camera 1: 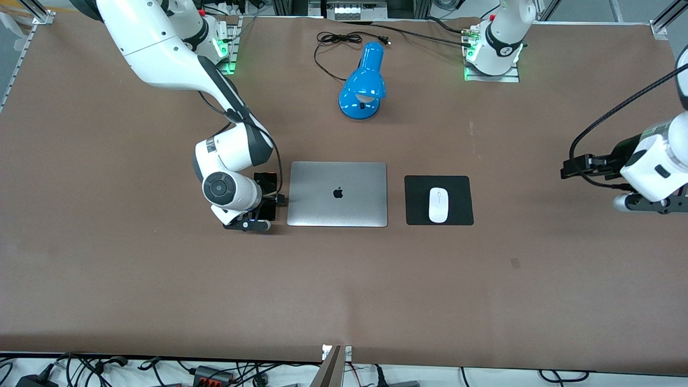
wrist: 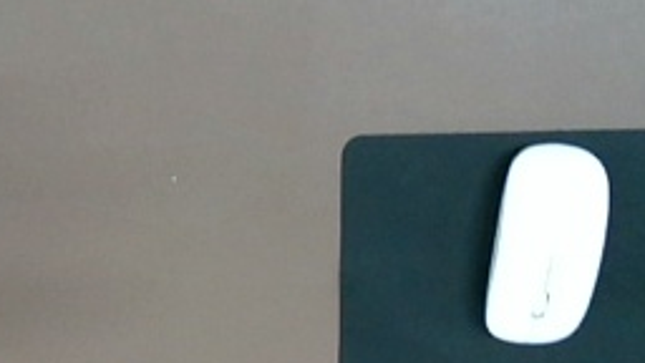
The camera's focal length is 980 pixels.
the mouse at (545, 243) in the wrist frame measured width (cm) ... 6.1
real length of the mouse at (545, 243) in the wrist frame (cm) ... 11.2
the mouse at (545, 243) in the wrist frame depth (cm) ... 52.6
